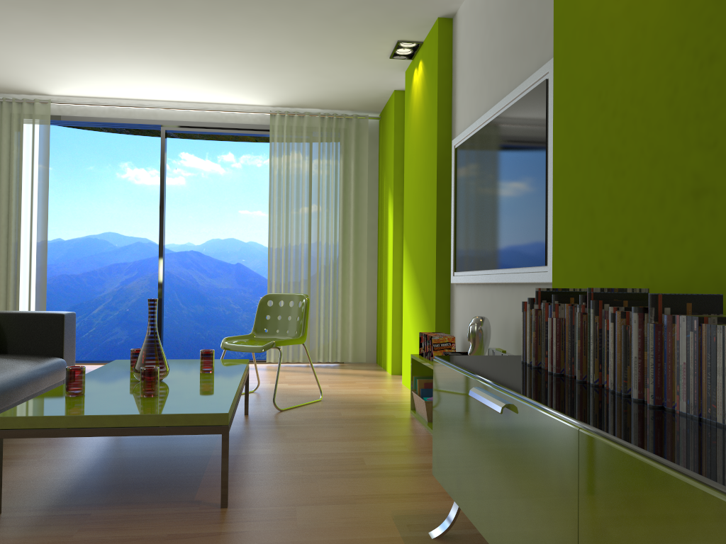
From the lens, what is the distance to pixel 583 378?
1.60m

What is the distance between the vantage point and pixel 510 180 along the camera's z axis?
3.07 metres

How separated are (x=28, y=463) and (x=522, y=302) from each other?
7.58 feet

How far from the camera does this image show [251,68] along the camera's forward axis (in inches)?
208

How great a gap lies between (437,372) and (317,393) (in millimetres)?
2771

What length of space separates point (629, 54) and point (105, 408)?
218 centimetres

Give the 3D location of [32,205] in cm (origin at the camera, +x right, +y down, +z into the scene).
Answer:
(-319, -65, 608)

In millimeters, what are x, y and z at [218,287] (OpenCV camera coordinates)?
(-2872, 318, 12515)

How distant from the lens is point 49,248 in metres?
11.4

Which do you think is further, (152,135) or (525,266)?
(152,135)

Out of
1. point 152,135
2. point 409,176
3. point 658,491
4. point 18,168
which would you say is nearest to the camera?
point 658,491

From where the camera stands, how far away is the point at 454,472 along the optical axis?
74.0 inches

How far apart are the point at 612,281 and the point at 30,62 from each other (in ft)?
16.7

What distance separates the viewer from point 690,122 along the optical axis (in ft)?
5.30

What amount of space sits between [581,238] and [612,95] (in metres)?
0.48

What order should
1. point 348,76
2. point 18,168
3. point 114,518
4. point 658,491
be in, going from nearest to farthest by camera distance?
point 658,491 < point 114,518 < point 348,76 < point 18,168

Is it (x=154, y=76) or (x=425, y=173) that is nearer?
(x=425, y=173)

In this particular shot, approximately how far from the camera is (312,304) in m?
6.44

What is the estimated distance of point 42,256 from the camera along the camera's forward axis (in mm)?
6102

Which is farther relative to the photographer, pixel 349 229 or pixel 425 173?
pixel 349 229

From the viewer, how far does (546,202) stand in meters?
2.66

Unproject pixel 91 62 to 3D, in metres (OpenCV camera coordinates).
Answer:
(-2.24, -1.73, 5.19)

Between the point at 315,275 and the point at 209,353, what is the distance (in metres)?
3.15
